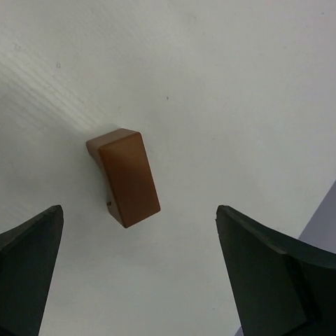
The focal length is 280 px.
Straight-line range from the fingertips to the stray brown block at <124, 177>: 2.9 centimeters.
